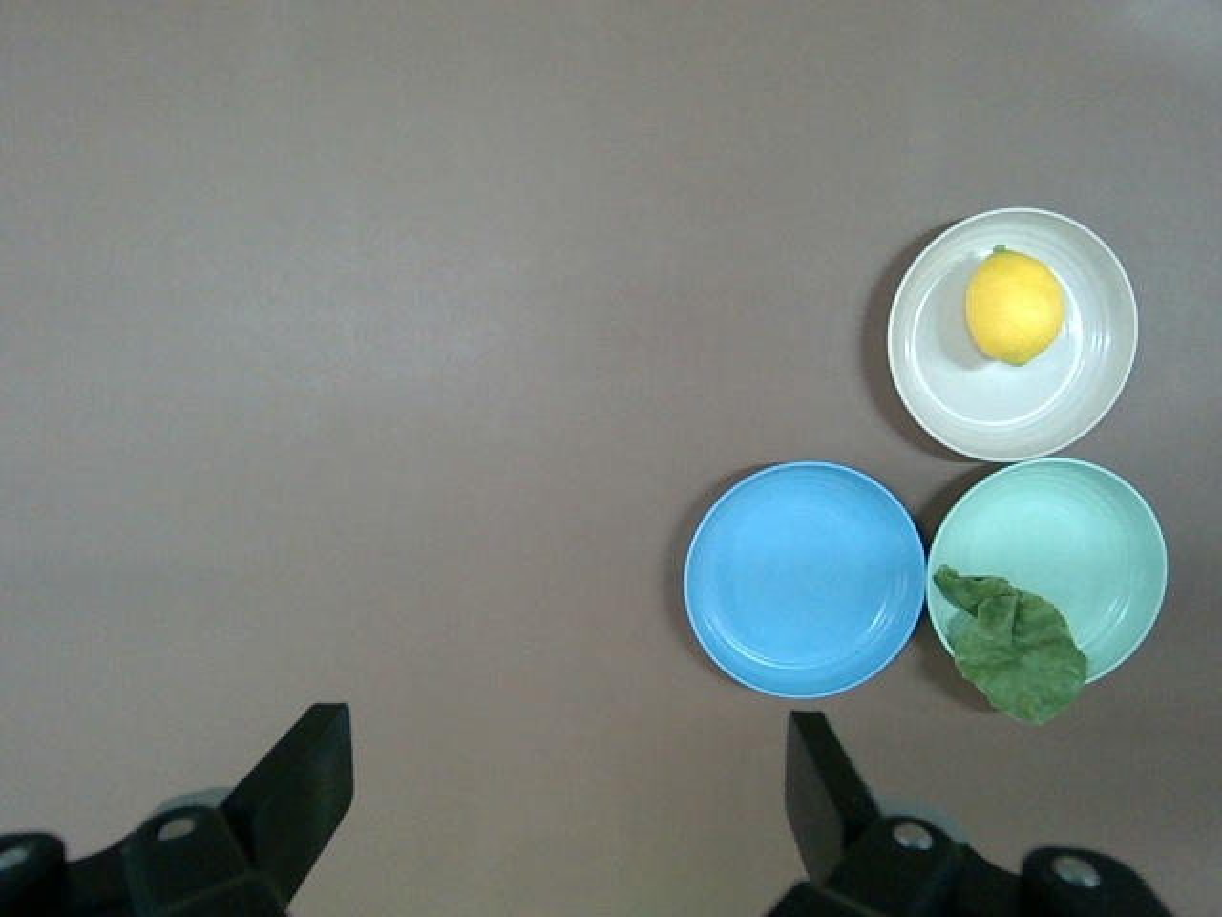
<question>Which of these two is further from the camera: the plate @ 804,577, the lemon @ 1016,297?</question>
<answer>The plate</answer>
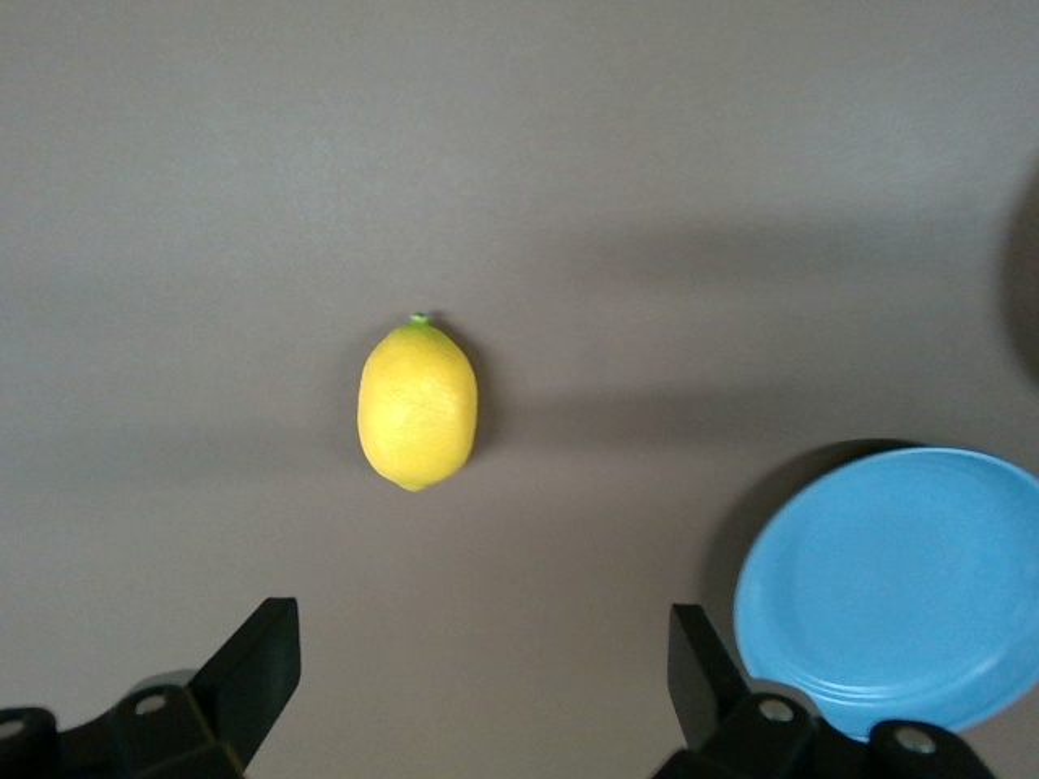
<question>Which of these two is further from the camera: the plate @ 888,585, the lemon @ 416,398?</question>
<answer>The plate</answer>
